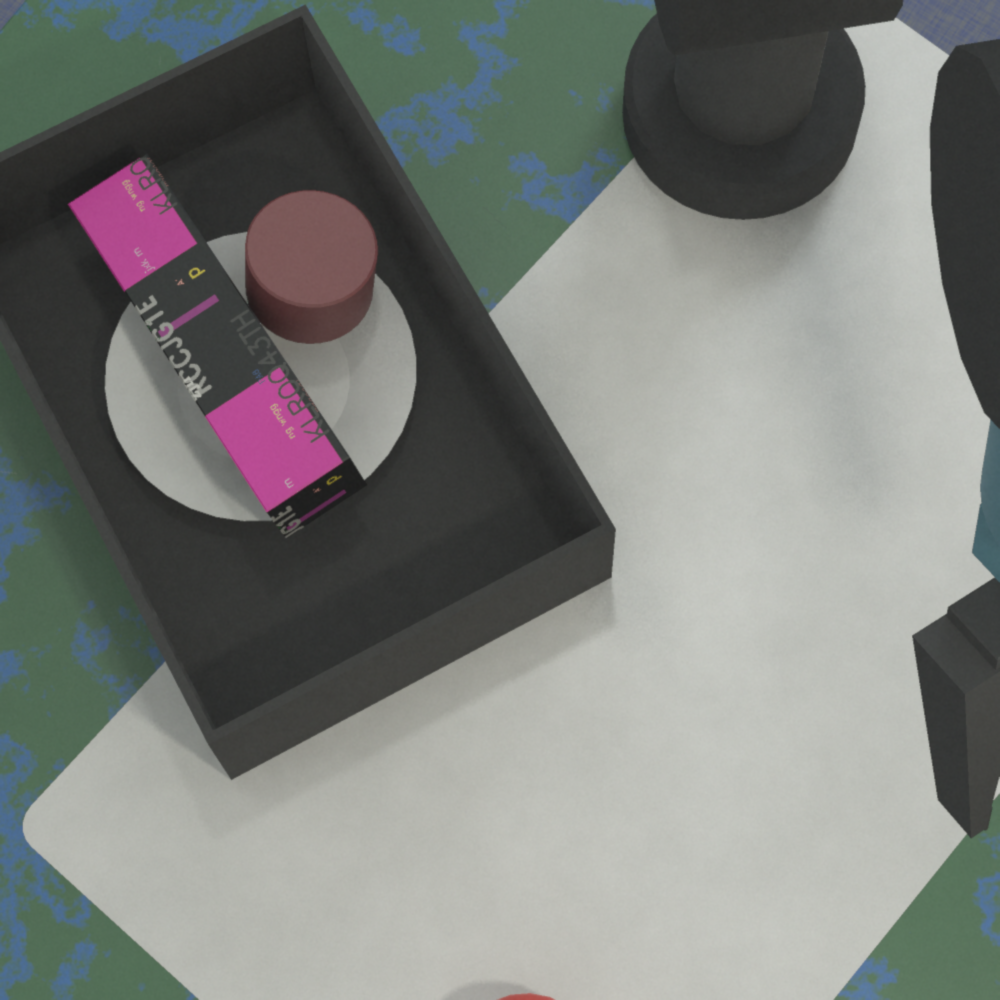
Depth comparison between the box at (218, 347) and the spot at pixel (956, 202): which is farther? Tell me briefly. The box at (218, 347) is farther.
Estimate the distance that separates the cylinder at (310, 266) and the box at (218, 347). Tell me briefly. Around 5.7 cm, point to point.
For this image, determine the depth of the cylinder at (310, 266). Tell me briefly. 105.8 cm or so.
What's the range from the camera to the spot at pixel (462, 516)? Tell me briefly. Looks like 108.7 cm.
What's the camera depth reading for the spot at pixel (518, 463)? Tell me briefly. Close to 109.5 cm.
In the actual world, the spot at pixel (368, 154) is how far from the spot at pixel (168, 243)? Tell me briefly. The distance is about 10.8 cm.
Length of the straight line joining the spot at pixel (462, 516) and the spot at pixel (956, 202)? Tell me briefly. 56.4 cm
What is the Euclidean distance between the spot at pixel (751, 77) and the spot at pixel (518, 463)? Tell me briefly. ~21.0 cm
